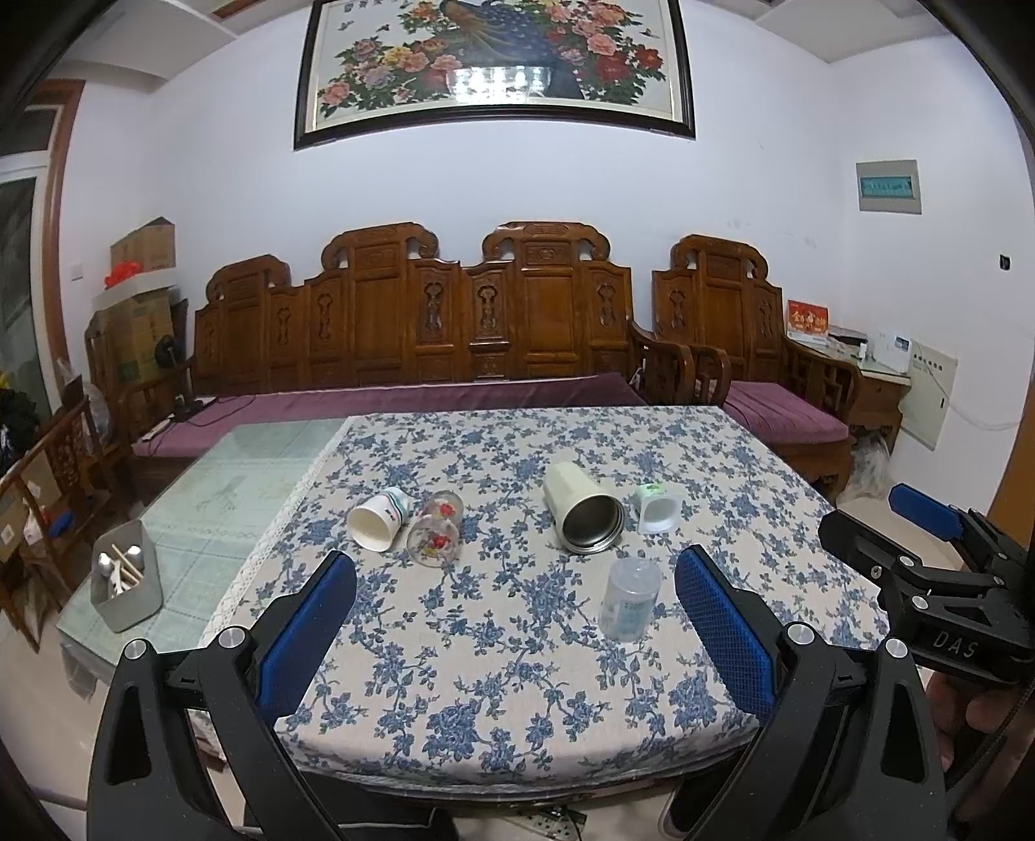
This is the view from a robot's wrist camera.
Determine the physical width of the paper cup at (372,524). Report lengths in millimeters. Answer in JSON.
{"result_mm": 61}
